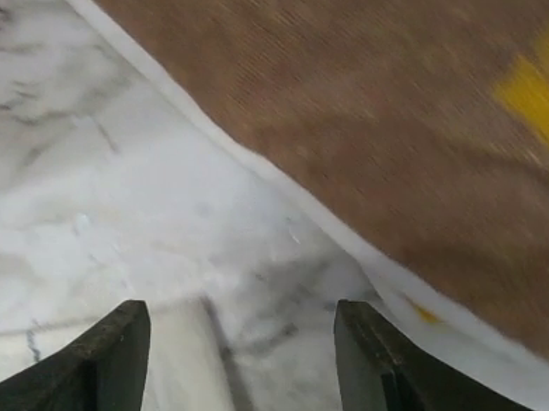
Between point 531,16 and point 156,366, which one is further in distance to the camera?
point 156,366

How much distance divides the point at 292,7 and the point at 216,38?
0.084ft

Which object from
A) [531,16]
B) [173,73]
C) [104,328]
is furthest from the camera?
[173,73]

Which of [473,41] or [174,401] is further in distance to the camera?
[174,401]

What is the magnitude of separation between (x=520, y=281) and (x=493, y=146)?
0.036m

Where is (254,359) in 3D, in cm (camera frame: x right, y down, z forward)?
(-0.6, 4.9, 19.0)

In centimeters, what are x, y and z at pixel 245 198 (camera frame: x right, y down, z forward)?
(-0.9, -0.2, 19.2)

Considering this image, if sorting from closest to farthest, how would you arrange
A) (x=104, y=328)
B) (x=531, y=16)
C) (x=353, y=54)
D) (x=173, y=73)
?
(x=104, y=328) < (x=531, y=16) < (x=353, y=54) < (x=173, y=73)

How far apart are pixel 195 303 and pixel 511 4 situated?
12.4cm

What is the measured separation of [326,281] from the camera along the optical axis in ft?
0.607

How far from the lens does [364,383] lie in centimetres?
11.4

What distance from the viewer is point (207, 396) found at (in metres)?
0.194

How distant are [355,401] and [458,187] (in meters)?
0.068

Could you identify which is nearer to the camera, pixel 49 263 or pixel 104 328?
pixel 104 328

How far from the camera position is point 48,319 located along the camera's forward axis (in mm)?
208

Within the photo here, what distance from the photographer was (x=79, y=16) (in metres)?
0.208

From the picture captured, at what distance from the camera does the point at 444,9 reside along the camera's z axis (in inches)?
5.99

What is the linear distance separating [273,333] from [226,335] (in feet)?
0.050

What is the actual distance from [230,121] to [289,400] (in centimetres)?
8.8

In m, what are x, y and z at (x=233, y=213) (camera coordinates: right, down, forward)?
(-0.013, 0.003, 0.193)

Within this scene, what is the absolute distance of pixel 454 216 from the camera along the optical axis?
163 mm

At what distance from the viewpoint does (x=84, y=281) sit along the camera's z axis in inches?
8.08

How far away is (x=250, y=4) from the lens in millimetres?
174
